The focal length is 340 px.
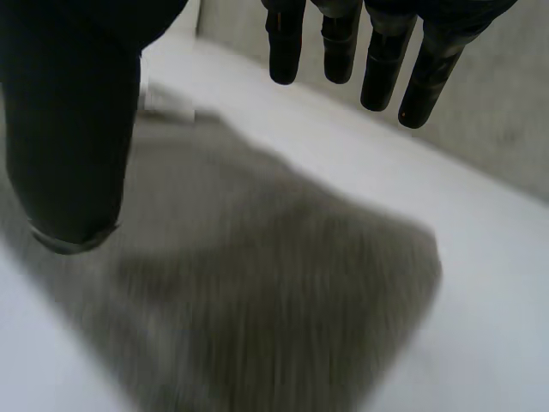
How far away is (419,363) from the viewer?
0.602 feet

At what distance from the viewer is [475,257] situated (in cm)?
30.4

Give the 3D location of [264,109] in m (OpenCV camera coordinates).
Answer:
(-0.010, -0.139, 0.502)

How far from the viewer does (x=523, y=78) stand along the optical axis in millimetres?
519

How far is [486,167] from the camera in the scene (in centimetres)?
57.8

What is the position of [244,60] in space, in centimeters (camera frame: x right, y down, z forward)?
(-6.7, -34.8, 82.2)

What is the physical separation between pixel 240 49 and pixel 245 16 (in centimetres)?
7.4

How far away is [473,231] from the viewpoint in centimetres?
35.5

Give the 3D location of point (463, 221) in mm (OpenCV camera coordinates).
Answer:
(212, 20, 371)

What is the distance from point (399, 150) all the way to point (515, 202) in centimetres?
18.5

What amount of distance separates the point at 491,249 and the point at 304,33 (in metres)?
0.587

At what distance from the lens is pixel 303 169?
354 millimetres

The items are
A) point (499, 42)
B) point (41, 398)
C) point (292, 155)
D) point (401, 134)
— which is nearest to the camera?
point (41, 398)

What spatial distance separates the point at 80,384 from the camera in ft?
0.410

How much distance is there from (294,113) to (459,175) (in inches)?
10.86

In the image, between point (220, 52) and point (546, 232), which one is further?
point (220, 52)

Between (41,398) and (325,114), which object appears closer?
(41,398)

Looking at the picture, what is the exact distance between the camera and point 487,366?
0.646 feet

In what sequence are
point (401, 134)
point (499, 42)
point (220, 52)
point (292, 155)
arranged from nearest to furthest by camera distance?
point (292, 155) → point (499, 42) → point (401, 134) → point (220, 52)

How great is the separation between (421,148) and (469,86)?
4.88 inches

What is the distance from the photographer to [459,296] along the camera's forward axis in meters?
0.246

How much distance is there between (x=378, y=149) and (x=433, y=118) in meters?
0.186

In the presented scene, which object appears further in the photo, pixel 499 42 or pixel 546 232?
pixel 499 42
